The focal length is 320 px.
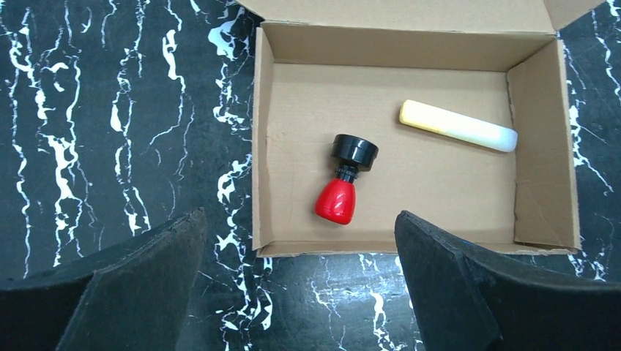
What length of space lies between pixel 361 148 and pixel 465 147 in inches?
4.84

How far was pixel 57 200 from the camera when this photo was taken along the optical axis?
0.959 feet

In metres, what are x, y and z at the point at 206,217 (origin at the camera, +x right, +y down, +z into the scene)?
(-0.092, 0.037, 0.298)

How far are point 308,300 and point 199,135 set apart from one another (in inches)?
7.41

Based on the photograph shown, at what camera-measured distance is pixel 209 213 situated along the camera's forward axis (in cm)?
29.8

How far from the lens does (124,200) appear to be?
0.30 m

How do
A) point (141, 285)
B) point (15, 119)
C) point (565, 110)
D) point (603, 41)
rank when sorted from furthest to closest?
point (603, 41)
point (15, 119)
point (565, 110)
point (141, 285)

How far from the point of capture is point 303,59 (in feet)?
1.03

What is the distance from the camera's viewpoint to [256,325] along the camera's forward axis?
28.9 cm

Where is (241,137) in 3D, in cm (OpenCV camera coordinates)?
(-6.2, -4.0, 30.8)

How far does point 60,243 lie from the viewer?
0.946 ft

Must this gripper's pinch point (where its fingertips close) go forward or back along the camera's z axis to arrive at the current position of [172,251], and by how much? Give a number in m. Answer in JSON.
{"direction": "back", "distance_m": 0.037}

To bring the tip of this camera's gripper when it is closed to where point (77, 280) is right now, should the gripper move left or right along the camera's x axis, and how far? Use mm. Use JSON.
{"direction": "left", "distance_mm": 46}

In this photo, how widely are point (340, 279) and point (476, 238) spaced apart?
0.14 m

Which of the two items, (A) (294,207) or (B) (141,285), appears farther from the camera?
(A) (294,207)

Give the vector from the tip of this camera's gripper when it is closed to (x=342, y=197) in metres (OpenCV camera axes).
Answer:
(0.035, -0.002, 0.126)

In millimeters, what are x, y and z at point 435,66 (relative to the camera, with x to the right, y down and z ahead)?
(133, -114, 321)

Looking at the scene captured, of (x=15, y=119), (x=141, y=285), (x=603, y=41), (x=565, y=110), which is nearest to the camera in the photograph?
(x=141, y=285)

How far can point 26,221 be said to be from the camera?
28.9cm

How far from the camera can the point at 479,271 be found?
0.259 feet

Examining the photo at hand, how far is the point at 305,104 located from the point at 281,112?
0.03 meters

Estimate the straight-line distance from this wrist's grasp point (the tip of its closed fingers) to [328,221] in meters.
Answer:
0.16

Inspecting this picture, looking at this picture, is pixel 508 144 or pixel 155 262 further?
pixel 508 144

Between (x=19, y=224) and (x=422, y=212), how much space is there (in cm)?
37.8

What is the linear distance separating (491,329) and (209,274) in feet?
0.86

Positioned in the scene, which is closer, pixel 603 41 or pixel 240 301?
pixel 240 301

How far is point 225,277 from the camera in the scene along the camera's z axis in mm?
293
